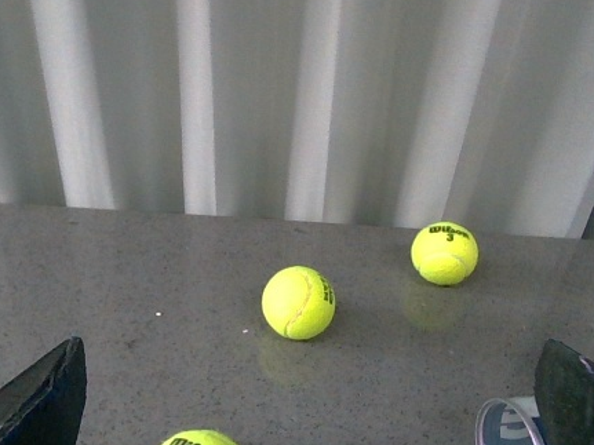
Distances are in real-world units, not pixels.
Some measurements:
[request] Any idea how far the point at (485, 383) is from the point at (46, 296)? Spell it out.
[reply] forty-two centimetres
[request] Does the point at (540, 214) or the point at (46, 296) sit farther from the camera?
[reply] the point at (540, 214)
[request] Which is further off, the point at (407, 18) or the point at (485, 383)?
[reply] the point at (407, 18)
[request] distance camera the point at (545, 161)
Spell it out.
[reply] sixty-nine centimetres
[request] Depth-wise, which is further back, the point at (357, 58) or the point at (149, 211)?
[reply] the point at (149, 211)
